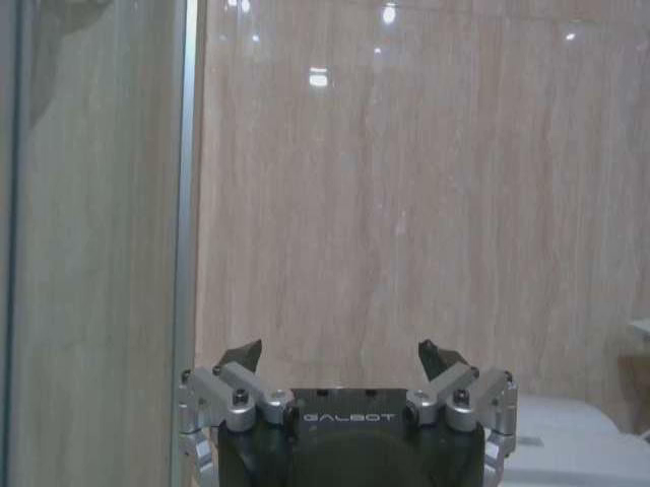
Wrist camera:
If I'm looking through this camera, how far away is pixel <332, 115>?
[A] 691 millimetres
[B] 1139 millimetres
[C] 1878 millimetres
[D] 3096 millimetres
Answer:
[A]
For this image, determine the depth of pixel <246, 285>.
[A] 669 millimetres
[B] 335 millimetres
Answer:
[A]
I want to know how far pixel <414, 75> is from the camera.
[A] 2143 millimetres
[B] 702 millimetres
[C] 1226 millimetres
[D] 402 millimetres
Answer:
[B]
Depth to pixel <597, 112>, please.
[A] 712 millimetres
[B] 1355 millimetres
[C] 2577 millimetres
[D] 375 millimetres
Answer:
[A]
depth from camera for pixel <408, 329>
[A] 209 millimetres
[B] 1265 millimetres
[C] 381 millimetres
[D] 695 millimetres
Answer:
[D]
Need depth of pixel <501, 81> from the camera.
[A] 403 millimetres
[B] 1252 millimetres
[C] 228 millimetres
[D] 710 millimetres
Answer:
[D]
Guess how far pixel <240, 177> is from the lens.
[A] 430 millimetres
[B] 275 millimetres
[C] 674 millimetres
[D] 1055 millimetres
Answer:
[C]
